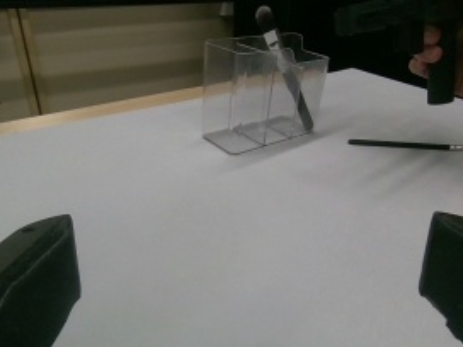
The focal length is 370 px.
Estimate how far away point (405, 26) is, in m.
0.33
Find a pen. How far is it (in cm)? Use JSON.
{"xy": [361, 142], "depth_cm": 41.1}
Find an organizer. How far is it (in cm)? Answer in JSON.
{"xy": [264, 82], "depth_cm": 34.8}
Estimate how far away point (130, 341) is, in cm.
19.2
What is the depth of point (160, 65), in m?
1.65
